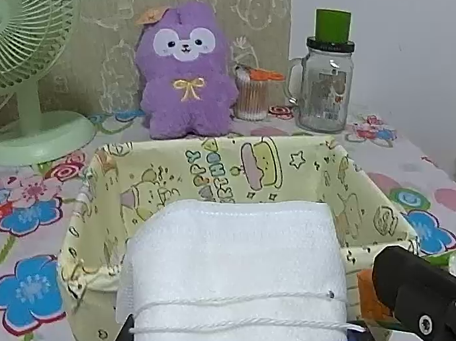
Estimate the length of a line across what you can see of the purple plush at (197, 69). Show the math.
Physical span: about 12.6 cm
Opposite edges: (143, 76), (229, 65)
Span in the image = sqrt((229 - 143)^2 + (76 - 65)^2) = 87 px
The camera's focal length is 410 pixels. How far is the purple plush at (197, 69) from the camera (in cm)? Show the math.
Depth = focal length * physical span / span in the image = 410 * 12.6 / 87 = 59.4 cm
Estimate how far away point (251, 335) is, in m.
0.098
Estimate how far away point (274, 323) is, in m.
0.100
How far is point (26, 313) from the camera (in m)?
0.283
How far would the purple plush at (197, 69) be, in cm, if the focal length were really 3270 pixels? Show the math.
Depth = focal length * physical span / span in the image = 3270 * 12.6 / 87 = 473.6 cm
